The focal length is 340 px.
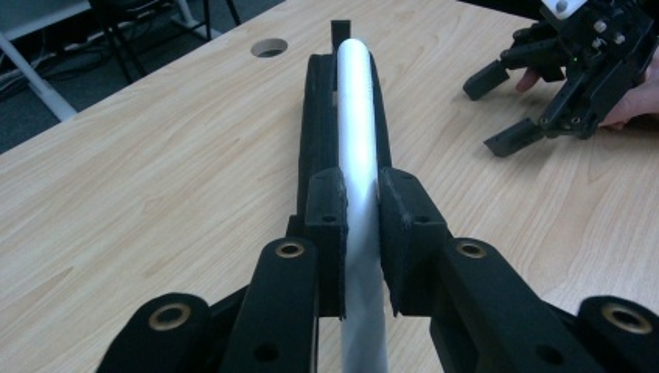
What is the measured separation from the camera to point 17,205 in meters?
0.309

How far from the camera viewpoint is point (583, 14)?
0.753 feet

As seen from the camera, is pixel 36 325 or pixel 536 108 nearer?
pixel 36 325

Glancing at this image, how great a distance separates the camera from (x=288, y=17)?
1.642 ft

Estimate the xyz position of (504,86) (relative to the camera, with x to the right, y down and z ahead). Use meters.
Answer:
(0.189, -0.109, 0.363)

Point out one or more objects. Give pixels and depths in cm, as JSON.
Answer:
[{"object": "case", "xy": [316, 131], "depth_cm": 24.3}, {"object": "tube", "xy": [358, 140], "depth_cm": 11.2}]

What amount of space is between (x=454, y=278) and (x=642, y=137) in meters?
0.357

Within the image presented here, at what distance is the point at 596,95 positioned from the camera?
0.237m

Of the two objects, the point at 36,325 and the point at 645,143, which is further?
the point at 645,143

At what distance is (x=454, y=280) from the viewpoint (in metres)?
0.066

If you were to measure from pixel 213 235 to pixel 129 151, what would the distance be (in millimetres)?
152

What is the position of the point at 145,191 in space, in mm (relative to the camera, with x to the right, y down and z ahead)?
(-169, 5, 307)

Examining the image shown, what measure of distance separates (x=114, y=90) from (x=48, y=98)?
0.870 feet

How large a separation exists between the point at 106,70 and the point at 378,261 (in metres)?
1.972

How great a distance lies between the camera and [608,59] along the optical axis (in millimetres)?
242

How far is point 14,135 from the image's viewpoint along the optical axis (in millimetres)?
1397

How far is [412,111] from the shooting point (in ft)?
1.147

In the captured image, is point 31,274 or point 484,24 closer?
point 31,274
